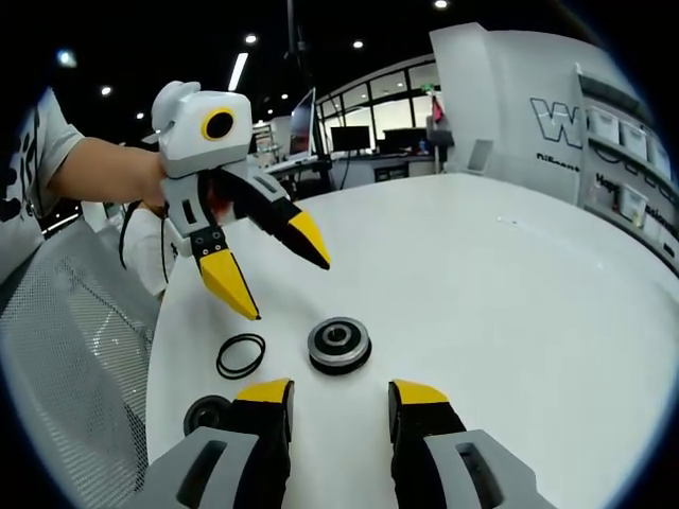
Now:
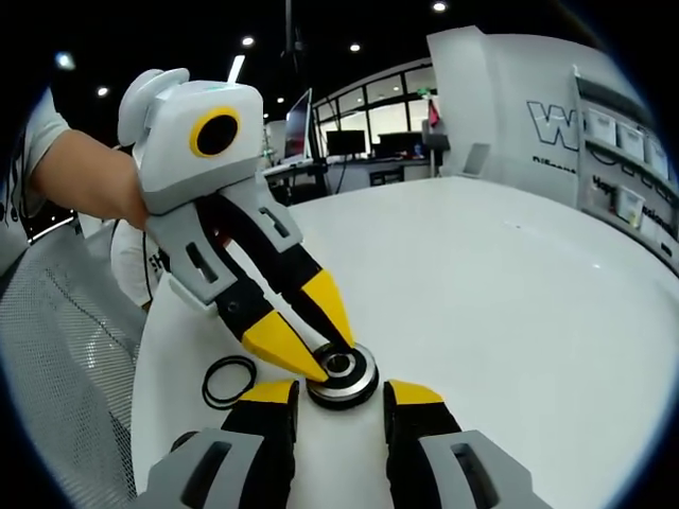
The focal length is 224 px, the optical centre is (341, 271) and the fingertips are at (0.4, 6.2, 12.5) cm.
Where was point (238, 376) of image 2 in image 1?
[249, 351]
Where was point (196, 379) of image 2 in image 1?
[211, 354]
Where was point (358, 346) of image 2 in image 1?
[354, 321]
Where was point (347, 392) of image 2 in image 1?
[344, 358]
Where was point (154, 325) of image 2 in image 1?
[169, 302]
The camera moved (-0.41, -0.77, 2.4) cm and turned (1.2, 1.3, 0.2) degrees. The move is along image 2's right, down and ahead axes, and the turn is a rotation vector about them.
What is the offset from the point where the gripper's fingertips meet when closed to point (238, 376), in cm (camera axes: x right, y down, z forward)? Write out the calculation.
Same point in image 1: (249, 351)
Lens distortion: too large to triangulate
Depth ≈ 13.6 cm
Right of the camera ≈ -7.4 cm
Down from the camera ≈ 7.6 cm
From the fingertips = (right, down, depth) - fingertips = (-7.4, 7.6, 13.6) - (0.4, 6.2, 12.5) = (-7.8, 1.4, 1.1) cm
If I closed now, would that point be between the fingertips? no
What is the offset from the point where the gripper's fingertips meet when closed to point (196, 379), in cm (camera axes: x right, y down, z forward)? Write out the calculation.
Same point in image 1: (211, 354)
Lens distortion: too large to triangulate
Depth ≈ 13.2 cm
Right of the camera ≈ -11.1 cm
Down from the camera ≈ 8.3 cm
From the fingertips = (right, down, depth) - fingertips = (-11.1, 8.3, 13.2) - (0.4, 6.2, 12.5) = (-11.5, 2.1, 0.7) cm
If I closed now, would that point be between the fingertips? no
